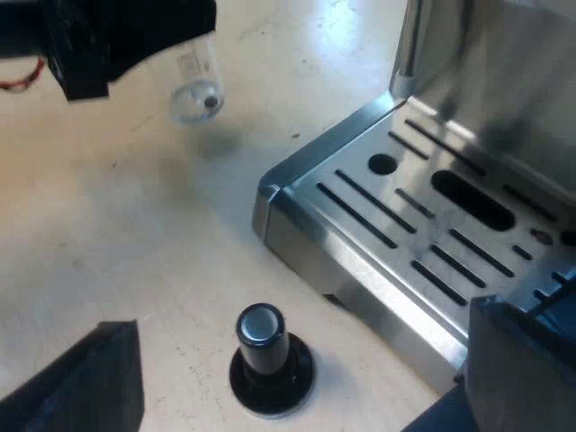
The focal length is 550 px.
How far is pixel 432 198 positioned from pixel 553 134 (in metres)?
0.074

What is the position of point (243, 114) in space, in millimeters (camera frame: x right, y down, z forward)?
(-45, -95, 468)

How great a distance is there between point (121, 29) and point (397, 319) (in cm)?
21.2

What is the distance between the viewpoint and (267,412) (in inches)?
12.27

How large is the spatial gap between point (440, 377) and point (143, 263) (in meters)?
0.213

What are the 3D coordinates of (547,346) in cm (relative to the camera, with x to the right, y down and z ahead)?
(3.9, 1.9, 8.7)

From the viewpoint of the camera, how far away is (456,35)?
0.320 meters

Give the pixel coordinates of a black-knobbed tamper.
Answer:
(265, 355)

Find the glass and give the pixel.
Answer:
[193,85]

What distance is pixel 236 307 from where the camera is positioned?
36.0 centimetres

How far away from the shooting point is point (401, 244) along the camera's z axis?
1.027 feet

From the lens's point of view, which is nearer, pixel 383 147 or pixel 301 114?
pixel 383 147

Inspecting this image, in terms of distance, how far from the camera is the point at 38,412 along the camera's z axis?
0.236 ft

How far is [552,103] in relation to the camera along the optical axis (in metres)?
0.299

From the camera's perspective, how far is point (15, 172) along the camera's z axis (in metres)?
0.446

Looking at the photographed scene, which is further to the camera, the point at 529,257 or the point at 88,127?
the point at 88,127

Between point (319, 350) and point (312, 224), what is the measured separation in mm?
78

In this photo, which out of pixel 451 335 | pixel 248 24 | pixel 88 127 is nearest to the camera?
pixel 451 335

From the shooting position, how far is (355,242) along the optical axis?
1.037 ft
